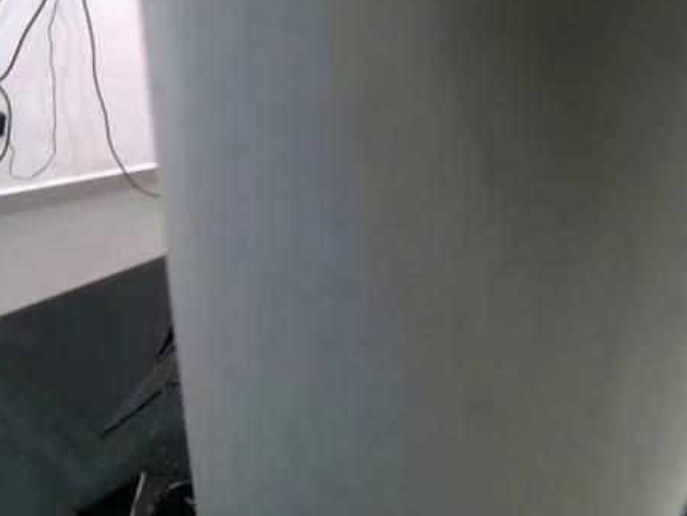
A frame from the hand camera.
Question: What is the true 3D distance from pixel column 610, row 197 to pixel column 183, row 466 (centimeters)? Round it. Answer in JSON.
Answer: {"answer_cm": 5}

Question: Compute the depth of pixel column 183, row 466 in camera coordinates. (in centimeters) Round it. Answer in JSON.
Answer: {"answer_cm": 7}

Question: Is pixel column 129, row 446 further away from the camera than pixel column 0, row 320? Answer in JSON.
Answer: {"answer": false}

Question: Distance of pixel column 555, row 356 from the lens (centimeters)? Round it. Answer in JSON.
Answer: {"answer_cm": 5}

Question: Less than 7 centimetres from the camera: is that where pixel column 590, row 370 is? Answer in JSON.
Answer: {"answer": true}

Question: Q: distance between pixel column 555, row 356 and pixel column 0, row 320 (centimeters)? Round it. Answer in JSON.
Answer: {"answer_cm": 36}

Question: Where along the depth axis is pixel column 610, row 197, counting from the camera (centimeters)? Round it. Answer in JSON.
Answer: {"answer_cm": 5}

